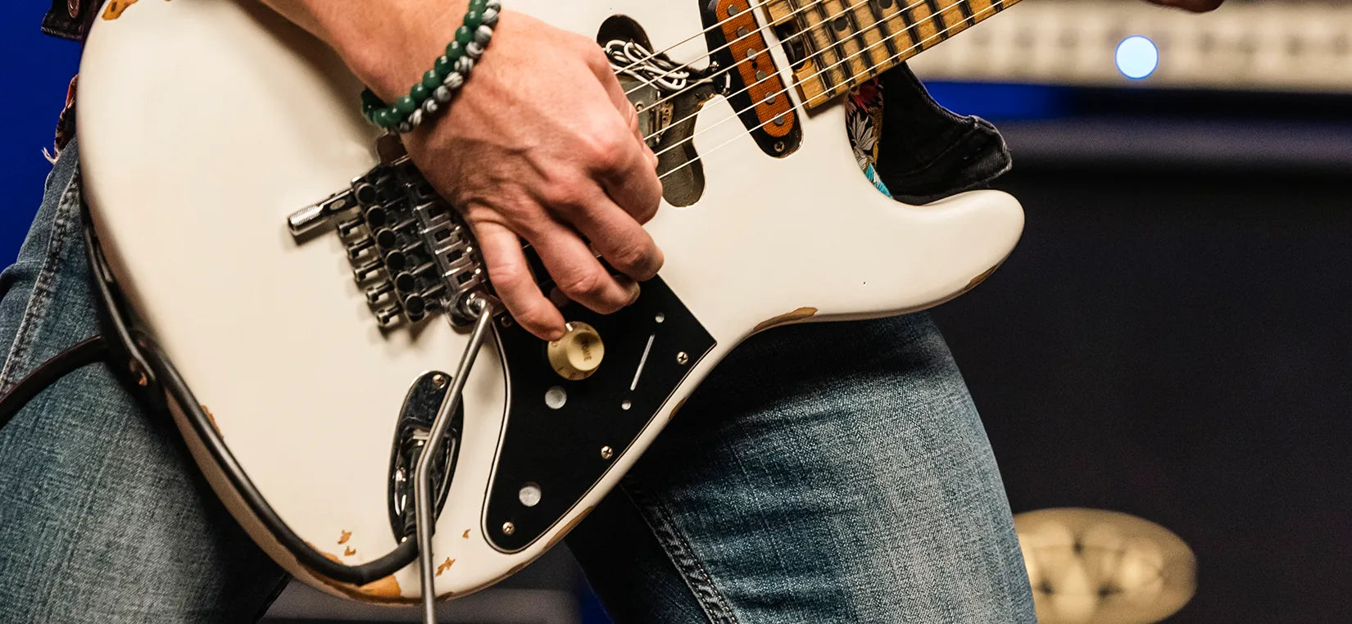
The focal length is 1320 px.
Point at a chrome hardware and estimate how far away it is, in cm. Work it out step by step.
Location: (401, 243)
Endpoints: (343, 191), (471, 319)
Size in pixels = √((471 − 343)² + (319 − 191)²) = 181 px
Physical size ≈ 7.5 cm
Depth = focal length × physical size / size in pixels = 1320 × 7.5 / 181 = 54.7 cm
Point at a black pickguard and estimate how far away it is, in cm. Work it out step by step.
Location: (584, 408)
Endpoints: (484, 532), (676, 297)
Size in pixels = √((676 − 484)² + (532 − 297)²) = 303 px
Physical size ≈ 13.5 cm
Depth = focal length × physical size / size in pixels = 1320 × 13.5 / 303 = 58.8 cm
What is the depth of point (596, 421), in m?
0.589
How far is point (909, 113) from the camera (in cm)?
73.0
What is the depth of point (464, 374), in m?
0.549
